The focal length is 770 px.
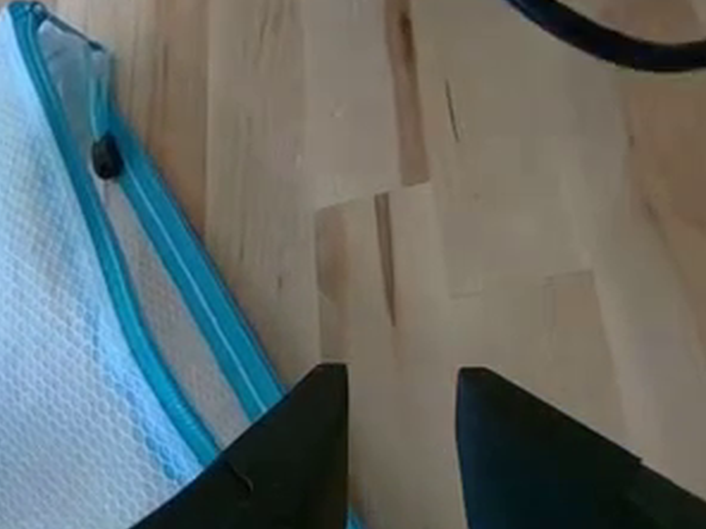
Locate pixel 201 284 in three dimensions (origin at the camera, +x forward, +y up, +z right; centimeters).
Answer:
(27.6, -0.7, -5.4)

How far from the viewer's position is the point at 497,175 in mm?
254

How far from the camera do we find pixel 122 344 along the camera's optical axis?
0.779ft

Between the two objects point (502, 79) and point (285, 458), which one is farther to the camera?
point (502, 79)

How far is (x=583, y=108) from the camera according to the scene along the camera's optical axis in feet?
0.82

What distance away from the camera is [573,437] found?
0.08 metres

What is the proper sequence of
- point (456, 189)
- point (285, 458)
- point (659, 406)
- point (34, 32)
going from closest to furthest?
1. point (285, 458)
2. point (659, 406)
3. point (456, 189)
4. point (34, 32)

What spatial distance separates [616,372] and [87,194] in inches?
7.09

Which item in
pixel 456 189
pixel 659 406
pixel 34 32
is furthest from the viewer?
pixel 34 32

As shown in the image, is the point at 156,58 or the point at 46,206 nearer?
the point at 46,206

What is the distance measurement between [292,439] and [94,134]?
0.27m

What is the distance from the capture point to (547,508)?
0.07 metres

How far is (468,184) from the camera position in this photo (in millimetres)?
257

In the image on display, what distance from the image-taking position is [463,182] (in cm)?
25.8

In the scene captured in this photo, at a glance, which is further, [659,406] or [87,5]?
[87,5]

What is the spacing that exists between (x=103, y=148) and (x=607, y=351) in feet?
0.69

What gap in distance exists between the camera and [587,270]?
0.759ft

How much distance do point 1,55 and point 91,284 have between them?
12.9cm

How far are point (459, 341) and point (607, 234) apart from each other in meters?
0.06

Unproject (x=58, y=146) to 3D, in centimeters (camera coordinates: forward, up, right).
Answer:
(27.5, 4.2, -10.6)

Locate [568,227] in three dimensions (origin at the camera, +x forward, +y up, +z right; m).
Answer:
(0.238, 0.011, 0.066)

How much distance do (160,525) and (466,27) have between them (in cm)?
25.1

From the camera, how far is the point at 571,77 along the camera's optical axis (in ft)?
0.84
